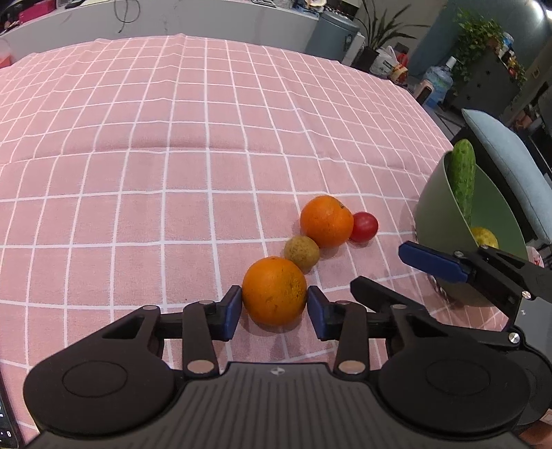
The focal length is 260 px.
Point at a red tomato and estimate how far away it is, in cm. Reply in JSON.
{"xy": [364, 226], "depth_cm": 21.8}
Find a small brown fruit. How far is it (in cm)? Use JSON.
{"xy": [302, 253], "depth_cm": 18.4}
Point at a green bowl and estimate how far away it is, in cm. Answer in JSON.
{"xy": [435, 221], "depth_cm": 21.4}
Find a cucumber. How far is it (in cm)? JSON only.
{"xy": [462, 176], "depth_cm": 22.2}
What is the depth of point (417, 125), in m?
0.45
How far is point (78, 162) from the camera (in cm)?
17.9
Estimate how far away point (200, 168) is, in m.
0.22
